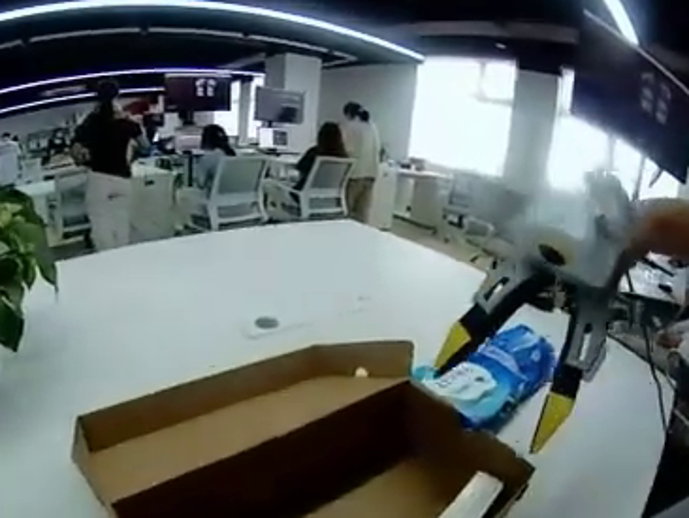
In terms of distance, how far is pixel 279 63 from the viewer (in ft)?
18.394

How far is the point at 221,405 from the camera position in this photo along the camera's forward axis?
0.394 meters

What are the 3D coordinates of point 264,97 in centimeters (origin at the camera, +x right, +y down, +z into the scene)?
(-66.9, -152.2, 339.9)

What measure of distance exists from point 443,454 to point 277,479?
162 mm

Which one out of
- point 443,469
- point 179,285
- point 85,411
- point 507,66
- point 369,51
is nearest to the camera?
point 443,469

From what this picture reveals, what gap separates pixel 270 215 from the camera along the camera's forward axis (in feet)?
10.692

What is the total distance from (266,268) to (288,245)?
0.191 metres

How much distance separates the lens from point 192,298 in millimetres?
686

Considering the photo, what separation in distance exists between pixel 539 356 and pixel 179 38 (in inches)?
223.37

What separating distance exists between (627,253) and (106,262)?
38.41 inches

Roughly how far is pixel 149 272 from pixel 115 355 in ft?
1.121

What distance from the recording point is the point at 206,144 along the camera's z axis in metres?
2.686

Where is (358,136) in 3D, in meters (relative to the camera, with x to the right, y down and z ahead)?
(0.149, -1.125, 3.514)

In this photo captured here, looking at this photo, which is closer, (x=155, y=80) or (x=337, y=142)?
(x=337, y=142)

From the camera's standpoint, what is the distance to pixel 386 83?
17.993ft

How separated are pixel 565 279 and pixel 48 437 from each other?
1.714ft

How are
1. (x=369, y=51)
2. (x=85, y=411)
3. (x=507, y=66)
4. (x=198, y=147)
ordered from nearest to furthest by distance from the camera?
(x=85, y=411)
(x=198, y=147)
(x=507, y=66)
(x=369, y=51)

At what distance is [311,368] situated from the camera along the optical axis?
47.6cm

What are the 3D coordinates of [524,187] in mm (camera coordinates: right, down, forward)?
(2135, -953, 4385)

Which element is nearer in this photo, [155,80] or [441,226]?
[441,226]

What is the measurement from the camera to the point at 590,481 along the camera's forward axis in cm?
35.8

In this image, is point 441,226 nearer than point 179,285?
No

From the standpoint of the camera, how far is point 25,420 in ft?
1.075
